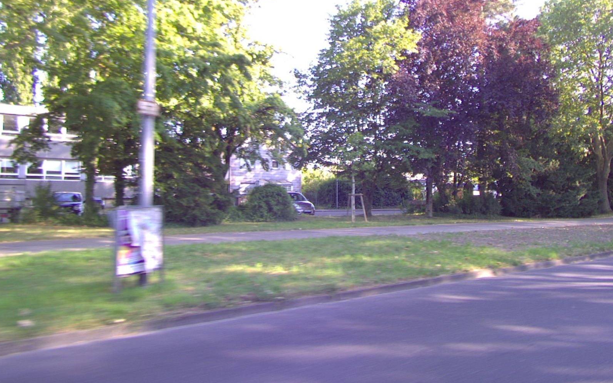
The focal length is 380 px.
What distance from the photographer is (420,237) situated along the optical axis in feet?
36.7

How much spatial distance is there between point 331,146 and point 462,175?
10975 mm

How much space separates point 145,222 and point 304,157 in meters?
19.2

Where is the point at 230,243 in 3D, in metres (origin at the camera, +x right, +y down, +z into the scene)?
(-1.82, 1.20, 9.11)

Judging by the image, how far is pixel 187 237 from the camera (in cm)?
1036

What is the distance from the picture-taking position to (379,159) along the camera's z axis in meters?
24.7

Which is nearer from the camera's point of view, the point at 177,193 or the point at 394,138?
the point at 177,193

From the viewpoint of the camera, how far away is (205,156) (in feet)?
52.0

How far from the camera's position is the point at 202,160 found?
18490 mm

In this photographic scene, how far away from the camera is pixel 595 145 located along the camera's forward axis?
113ft

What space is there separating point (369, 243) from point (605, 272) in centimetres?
484

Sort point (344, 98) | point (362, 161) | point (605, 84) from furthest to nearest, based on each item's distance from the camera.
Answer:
point (605, 84) > point (362, 161) > point (344, 98)

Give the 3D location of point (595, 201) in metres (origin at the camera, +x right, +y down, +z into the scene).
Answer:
(22.75, 0.77, 29.92)

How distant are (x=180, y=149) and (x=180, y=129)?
1.79m

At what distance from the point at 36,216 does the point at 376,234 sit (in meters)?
13.2

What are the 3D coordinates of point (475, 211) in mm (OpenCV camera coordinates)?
(11659, 1332, 26290)

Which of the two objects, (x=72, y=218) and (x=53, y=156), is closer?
(x=72, y=218)

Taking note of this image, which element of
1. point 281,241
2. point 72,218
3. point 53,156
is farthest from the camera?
point 53,156

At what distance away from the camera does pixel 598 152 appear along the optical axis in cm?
3636

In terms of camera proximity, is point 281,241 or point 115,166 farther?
point 115,166

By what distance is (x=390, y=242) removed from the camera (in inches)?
394

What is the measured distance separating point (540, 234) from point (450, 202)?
46.0 feet

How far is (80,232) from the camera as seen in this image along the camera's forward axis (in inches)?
429
